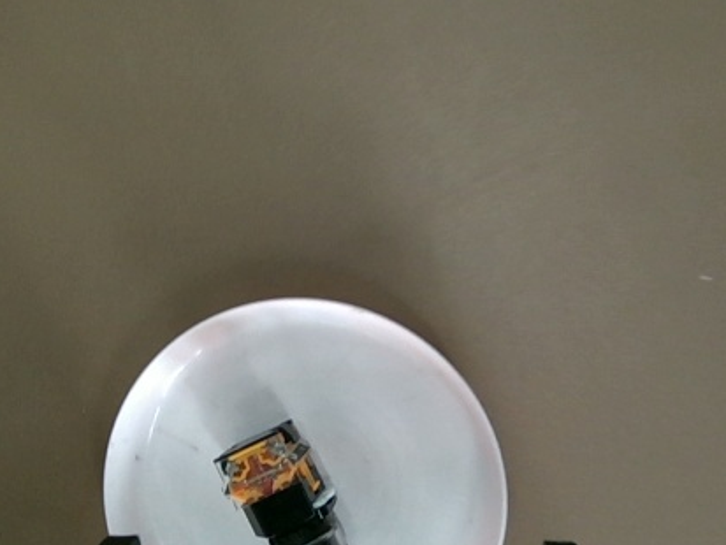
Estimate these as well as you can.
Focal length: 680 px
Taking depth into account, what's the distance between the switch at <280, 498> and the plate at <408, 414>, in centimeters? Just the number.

6.8

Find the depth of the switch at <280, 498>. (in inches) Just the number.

11.3

